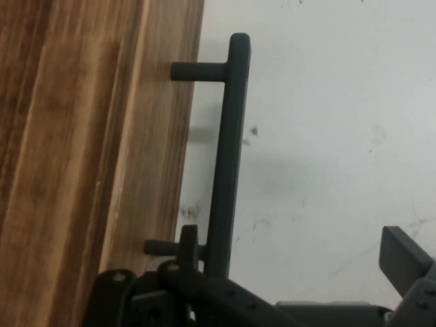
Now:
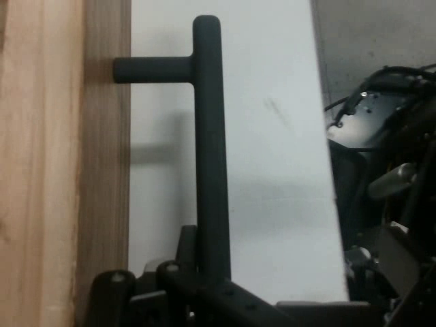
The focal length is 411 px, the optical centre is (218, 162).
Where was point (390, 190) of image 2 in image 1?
out of view
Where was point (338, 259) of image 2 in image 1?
out of view
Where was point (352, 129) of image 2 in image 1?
out of view
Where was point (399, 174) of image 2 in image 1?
out of view
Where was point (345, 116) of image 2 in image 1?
out of view
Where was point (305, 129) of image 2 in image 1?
out of view
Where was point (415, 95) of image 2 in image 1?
out of view
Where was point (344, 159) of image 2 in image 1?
out of view
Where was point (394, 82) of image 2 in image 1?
out of view
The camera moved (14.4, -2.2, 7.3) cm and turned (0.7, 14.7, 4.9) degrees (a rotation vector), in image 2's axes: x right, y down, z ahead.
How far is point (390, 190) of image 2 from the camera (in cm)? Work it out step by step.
Same point in image 1: out of view, so can't triangulate
Depth by eye ≈ 64.3 cm
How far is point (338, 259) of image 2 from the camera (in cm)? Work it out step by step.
Same point in image 1: out of view, so can't triangulate
Depth by eye ≈ 27.1 cm
